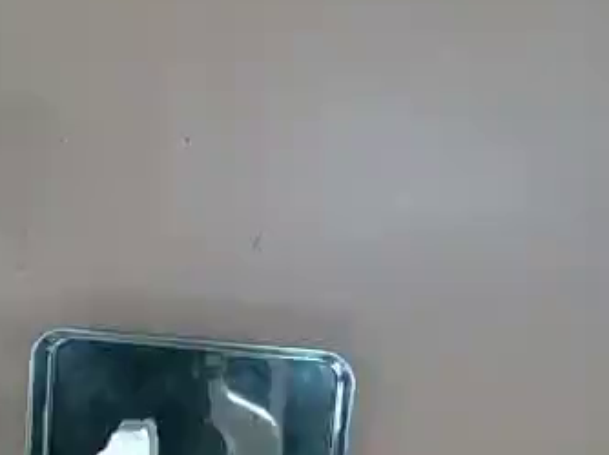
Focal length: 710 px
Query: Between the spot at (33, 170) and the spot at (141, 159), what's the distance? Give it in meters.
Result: 0.090
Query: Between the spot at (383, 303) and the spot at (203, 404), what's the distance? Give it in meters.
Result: 0.171
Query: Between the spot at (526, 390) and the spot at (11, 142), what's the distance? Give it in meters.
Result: 0.473
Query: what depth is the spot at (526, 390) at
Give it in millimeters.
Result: 587
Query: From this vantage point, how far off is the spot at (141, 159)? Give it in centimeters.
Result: 58.1
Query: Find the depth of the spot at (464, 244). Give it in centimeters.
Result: 58.8
